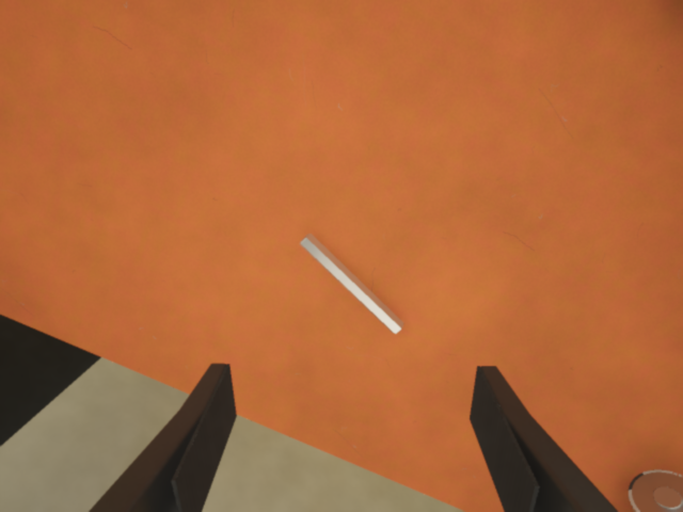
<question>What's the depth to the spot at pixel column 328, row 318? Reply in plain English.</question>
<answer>Somewhere near 19.2 cm.</answer>
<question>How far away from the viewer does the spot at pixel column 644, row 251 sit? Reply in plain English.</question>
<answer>Looks like 17.2 cm.</answer>
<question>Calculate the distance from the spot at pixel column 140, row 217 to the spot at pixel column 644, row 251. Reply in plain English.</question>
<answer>About 22.8 cm apart.</answer>
